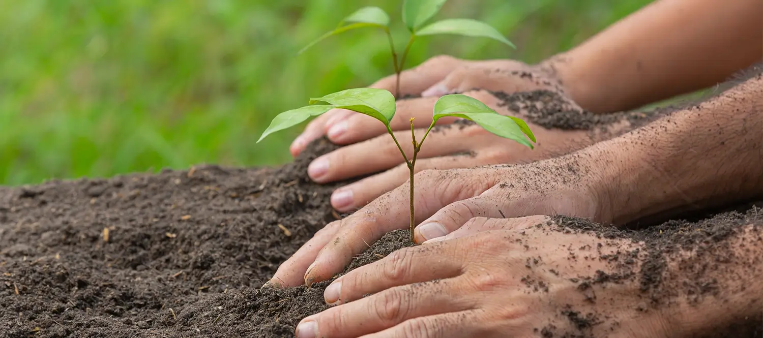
A ruler laid along the young plant at (385,115) would read about 130 millimeters.
The young plant at (385,115) lies at roughly 512 millimeters from the camera.
